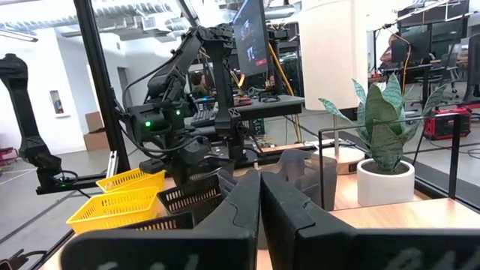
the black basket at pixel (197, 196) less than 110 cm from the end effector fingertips Yep
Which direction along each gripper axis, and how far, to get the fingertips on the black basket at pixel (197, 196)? Left 9.8 cm / down 24.7 cm / forward 34.8 cm
